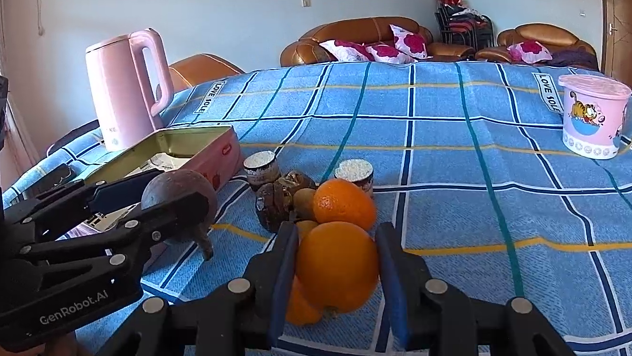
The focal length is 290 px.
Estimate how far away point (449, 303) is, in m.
0.067
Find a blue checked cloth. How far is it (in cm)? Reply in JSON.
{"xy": [505, 214], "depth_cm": 19.3}
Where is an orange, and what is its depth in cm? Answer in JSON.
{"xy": [340, 201], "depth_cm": 19.3}
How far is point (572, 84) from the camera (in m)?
0.249
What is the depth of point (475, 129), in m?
0.335
